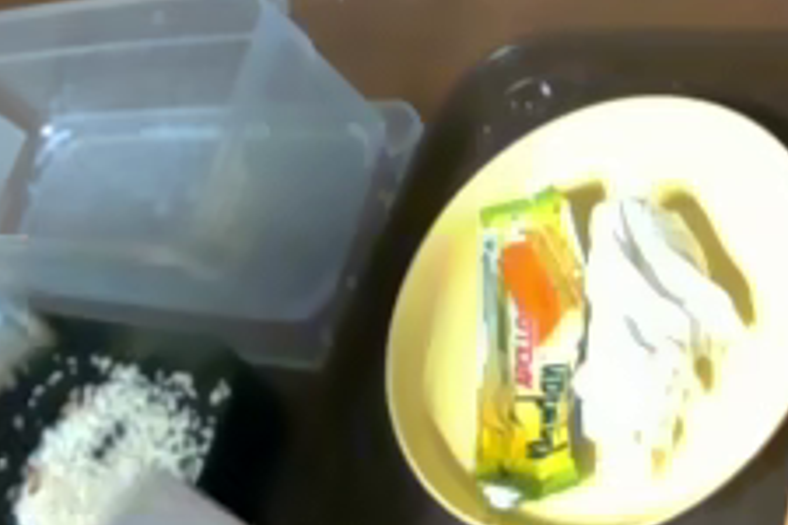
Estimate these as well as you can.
Suppose a fan blew on the plate at column 681, row 152 from the side that faces away from the centre of the picture. Which way would it get pushed, left or right?
left
Assuming grippers parked at each side edge of the image and the closer one picks things up, will the right gripper pick up the plate at column 681, row 152?
yes
